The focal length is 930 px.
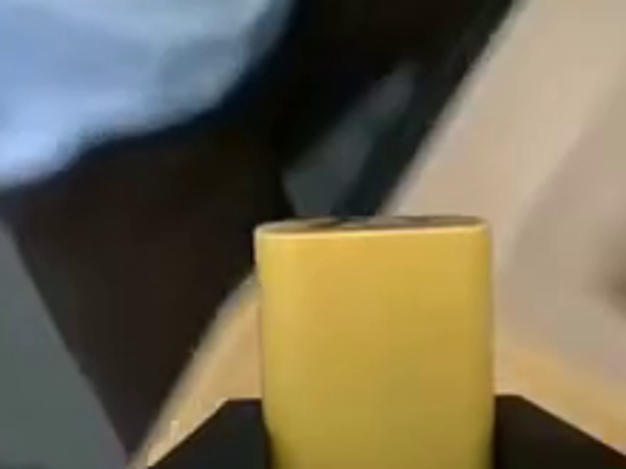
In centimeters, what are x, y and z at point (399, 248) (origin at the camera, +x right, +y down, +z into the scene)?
(0.8, 0.1, 9.0)

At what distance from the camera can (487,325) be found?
0.093m

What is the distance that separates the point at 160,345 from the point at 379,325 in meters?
0.593

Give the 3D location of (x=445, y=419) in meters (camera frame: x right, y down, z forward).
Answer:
(0.013, 0.018, 0.091)

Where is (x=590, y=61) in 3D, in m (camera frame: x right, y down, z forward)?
(0.083, -0.052, 0.281)

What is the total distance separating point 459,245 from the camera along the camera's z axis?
0.091m

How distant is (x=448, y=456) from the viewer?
0.091m

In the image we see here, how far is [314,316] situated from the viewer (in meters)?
0.090

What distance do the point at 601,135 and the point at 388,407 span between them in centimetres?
19.8

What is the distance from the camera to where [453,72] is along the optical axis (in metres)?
0.308

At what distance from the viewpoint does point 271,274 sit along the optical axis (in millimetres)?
92

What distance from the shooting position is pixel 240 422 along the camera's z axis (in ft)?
0.307

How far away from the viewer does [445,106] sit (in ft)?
0.998

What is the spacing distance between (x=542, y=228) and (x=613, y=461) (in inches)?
7.34

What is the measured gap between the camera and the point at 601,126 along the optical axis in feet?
0.885
